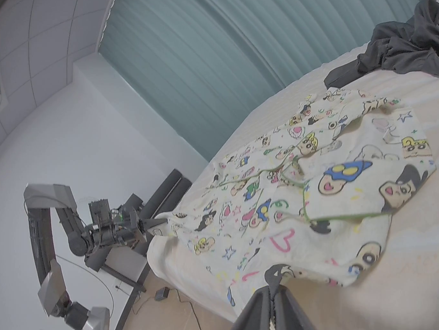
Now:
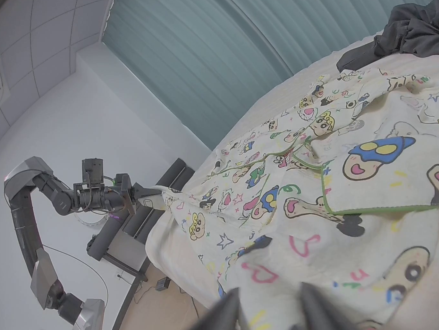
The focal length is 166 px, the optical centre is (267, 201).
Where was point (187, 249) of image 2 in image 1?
[192, 255]
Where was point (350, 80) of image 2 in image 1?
[333, 101]
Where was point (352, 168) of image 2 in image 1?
[325, 185]
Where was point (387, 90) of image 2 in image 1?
[362, 113]
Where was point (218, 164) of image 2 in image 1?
[216, 177]
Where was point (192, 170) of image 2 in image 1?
[189, 181]
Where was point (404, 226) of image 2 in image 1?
[363, 227]
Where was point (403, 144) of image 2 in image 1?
[362, 167]
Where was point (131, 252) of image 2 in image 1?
[129, 263]
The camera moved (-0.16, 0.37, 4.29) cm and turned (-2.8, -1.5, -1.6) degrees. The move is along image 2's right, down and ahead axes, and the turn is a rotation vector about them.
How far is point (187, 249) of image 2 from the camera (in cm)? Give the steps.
In image 1: (192, 255)
Lens distortion: too large to triangulate
Depth by eye ≈ 28.5 cm
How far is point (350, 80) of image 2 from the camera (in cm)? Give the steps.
In image 1: (333, 101)
Lens distortion: too large to triangulate
Depth by eye ≈ 25.2 cm
